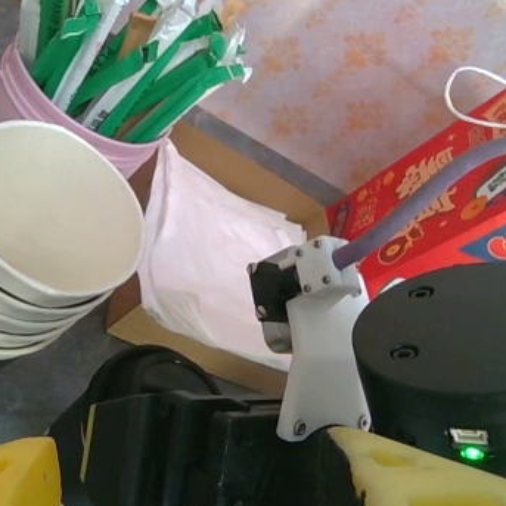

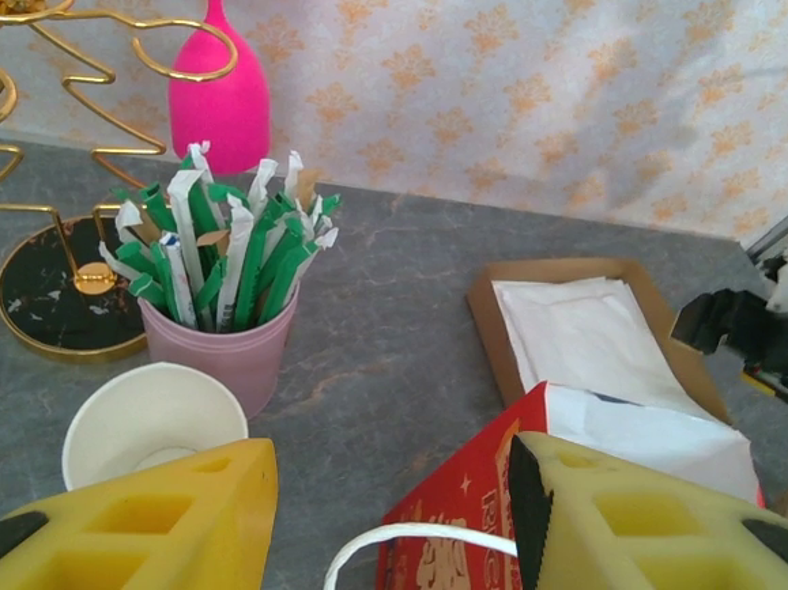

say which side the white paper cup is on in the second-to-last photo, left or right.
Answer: Left.
